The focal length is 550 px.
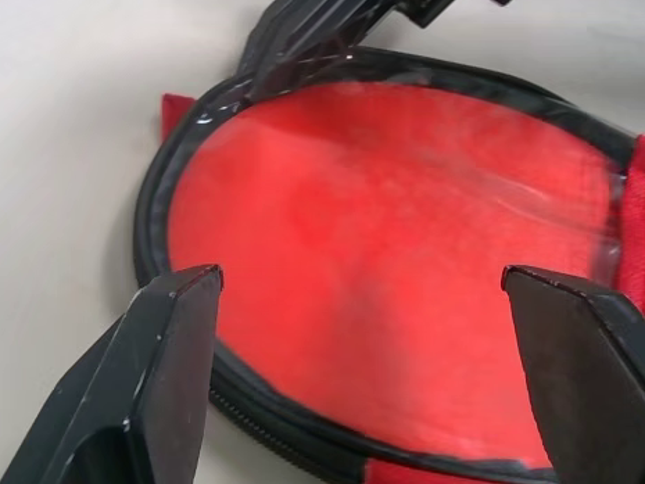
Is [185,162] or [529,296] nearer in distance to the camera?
[529,296]

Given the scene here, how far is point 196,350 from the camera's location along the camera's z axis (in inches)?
3.25

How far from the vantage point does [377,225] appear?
180mm

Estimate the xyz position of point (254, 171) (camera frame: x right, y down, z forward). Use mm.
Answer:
(-23, -24, 184)

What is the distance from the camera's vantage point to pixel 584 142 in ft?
0.67

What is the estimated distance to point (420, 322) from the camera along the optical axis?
15.9cm

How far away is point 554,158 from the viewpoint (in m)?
0.20

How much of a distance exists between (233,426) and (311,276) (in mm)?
48

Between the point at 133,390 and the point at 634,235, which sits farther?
the point at 634,235

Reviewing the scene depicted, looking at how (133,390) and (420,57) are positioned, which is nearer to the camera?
(133,390)

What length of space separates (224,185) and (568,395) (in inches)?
5.07

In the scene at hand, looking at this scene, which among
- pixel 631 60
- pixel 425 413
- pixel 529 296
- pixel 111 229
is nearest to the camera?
pixel 529 296

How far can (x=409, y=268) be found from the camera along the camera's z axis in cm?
17.1

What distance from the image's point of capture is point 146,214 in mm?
170

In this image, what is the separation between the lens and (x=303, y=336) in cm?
15.3

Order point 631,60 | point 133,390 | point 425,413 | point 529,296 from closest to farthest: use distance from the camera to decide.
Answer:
point 133,390
point 529,296
point 425,413
point 631,60

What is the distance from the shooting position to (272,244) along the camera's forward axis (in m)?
0.17

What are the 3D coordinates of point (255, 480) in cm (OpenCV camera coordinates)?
(-1.7, 6.0, 13.7)

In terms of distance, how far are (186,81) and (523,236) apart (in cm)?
15.0

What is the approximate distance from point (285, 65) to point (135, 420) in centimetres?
15.2

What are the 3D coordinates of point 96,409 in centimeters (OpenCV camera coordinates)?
(-2.6, 1.9, 6.1)

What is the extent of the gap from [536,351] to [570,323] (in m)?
0.01

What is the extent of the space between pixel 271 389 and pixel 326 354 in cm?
1.8
